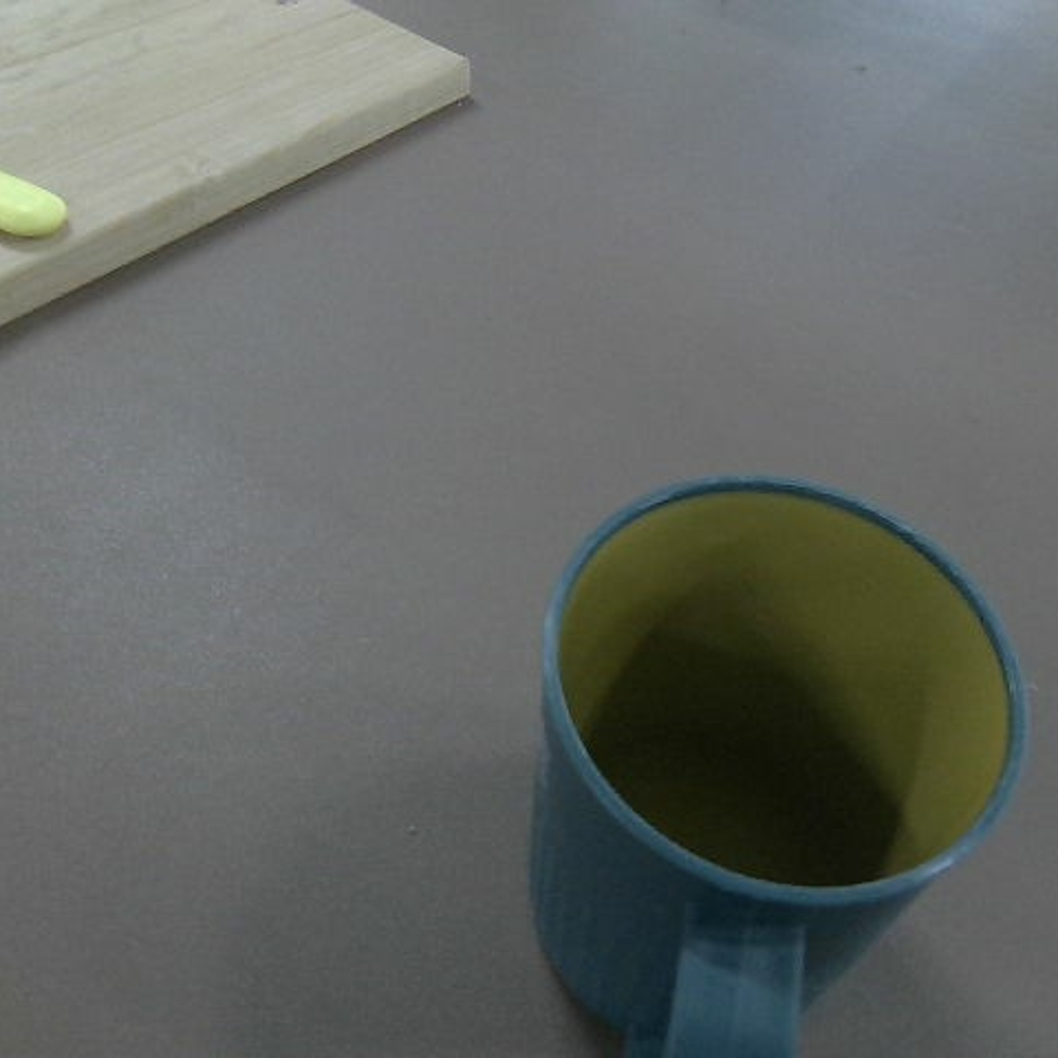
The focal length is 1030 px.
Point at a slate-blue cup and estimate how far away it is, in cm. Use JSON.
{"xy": [787, 693], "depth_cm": 23.4}
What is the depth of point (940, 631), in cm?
19.5
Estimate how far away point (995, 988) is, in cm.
23.8
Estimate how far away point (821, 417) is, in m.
0.360
